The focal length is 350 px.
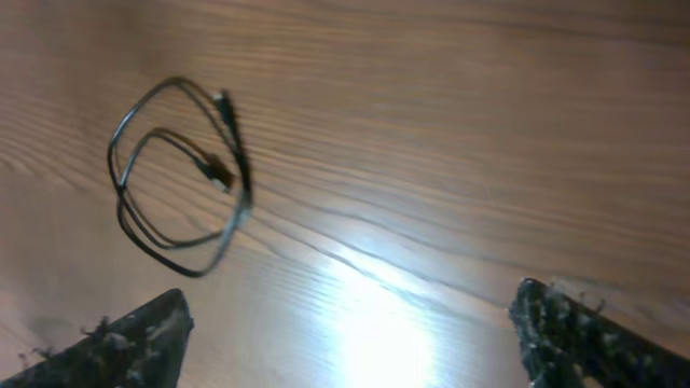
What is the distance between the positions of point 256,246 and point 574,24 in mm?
276

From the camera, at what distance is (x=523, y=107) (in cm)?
21.5

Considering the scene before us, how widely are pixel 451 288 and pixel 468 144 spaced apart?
102 millimetres

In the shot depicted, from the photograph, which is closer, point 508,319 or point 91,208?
point 508,319

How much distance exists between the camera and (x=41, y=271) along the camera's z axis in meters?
0.445

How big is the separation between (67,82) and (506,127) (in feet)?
1.396

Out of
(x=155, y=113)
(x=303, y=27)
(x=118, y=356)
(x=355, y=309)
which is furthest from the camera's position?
(x=155, y=113)

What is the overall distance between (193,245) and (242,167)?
0.327ft

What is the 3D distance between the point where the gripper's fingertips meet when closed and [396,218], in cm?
16.8

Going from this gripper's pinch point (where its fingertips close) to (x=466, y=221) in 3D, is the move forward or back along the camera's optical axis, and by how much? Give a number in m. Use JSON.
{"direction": "forward", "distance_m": 0.144}

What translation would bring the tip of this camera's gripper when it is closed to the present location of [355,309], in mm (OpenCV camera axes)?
(11, 60, 188)

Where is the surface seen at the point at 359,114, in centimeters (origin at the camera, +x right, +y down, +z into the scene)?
(1.3, -5.6, 25.4)

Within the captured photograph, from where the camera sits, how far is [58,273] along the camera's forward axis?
43.2 cm

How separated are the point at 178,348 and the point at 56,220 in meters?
0.432

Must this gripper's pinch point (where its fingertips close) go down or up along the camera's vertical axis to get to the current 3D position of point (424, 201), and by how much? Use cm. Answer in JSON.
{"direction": "up", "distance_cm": 2.9}

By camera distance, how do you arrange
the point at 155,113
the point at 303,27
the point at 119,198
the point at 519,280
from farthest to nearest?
the point at 119,198 → the point at 155,113 → the point at 303,27 → the point at 519,280

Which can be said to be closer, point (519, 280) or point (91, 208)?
point (519, 280)

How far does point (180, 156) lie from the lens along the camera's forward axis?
12.76 inches

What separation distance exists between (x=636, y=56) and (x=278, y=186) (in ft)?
0.808

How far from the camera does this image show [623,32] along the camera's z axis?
0.190m

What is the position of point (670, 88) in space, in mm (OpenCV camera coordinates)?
(177, -56, 187)

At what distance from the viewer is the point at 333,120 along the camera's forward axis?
0.860 feet

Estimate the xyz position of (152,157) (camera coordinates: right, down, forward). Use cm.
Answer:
(-18.3, -3.4, 33.7)

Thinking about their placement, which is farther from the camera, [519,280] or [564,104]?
[519,280]

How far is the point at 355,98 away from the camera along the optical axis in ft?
0.830

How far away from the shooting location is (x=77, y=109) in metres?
0.366

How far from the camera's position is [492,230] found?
0.766 ft
